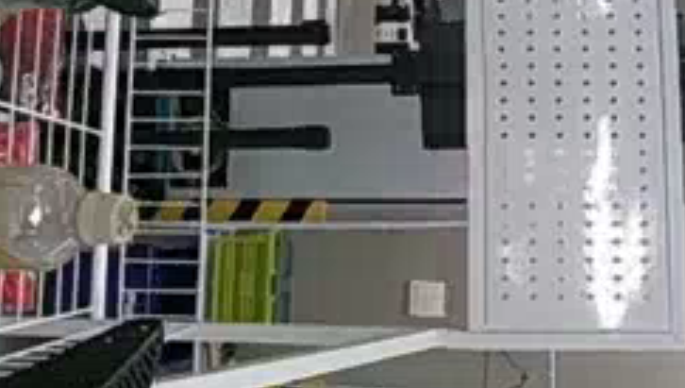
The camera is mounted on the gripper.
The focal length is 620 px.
Please report the distance between the lens and the spot at (660, 327).
A. 7 inches
B. 12 inches
C. 20 inches
C. 20 inches
Give the depth of the spot at (301, 372) relative to the camera.
A. 8 inches
B. 16 inches
B. 16 inches
Which is at less depth: the spot at (315, 233) or the spot at (32, 264)?
A. the spot at (32, 264)
B. the spot at (315, 233)
A. the spot at (32, 264)
Which is nearer in depth, the spot at (304, 361) or the spot at (244, 199)?
A. the spot at (304, 361)
B. the spot at (244, 199)
A. the spot at (304, 361)
Range to the spot at (522, 89)?
A. 12 inches
B. 73 inches
C. 21 inches
D. 40 inches
C. 21 inches
Estimate the real-world distance between the spot at (32, 264) and the spot at (522, 89).
A. 4 inches
B. 8 inches
C. 32 inches
D. 16 inches
D. 16 inches
